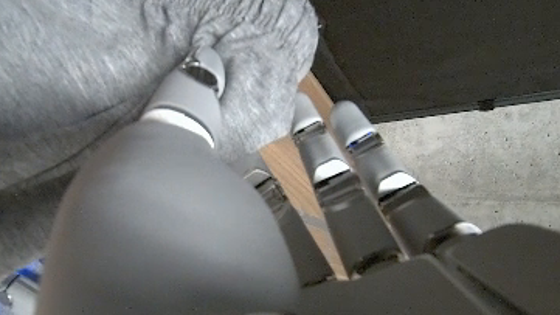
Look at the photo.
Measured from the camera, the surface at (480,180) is 90.0cm away.
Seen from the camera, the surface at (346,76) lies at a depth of 71.2cm.
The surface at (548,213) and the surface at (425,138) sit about 28.4cm from each other.
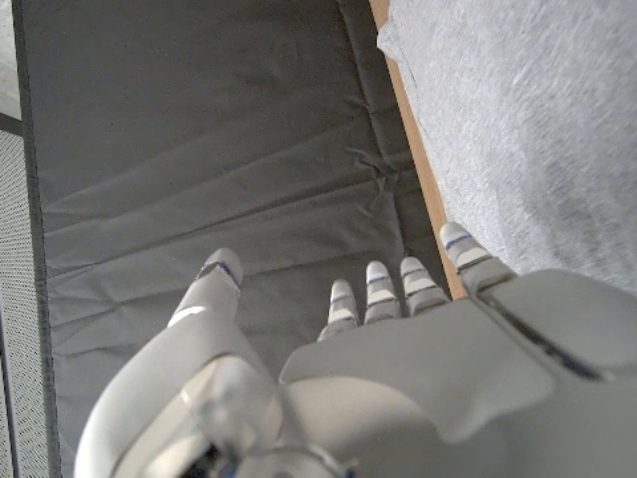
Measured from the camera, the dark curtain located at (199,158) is 55.7cm away.
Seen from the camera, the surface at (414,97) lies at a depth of 37.8cm.
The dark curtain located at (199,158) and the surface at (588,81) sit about 55.1cm from each other.
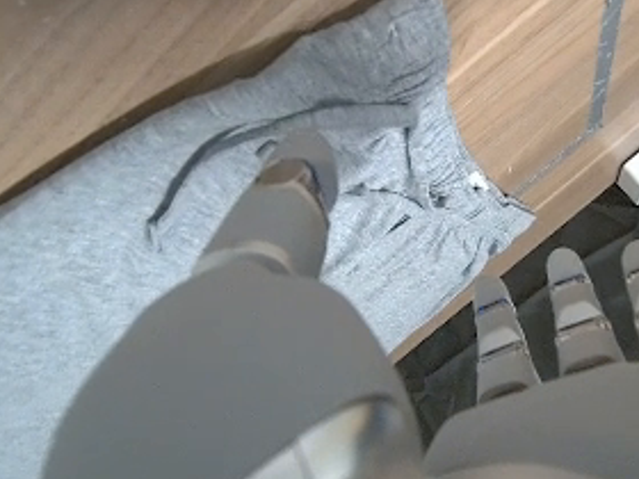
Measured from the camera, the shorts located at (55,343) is 28.1cm away.
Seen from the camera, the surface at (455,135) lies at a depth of 30.5cm.
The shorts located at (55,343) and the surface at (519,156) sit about 33.8cm from each other.
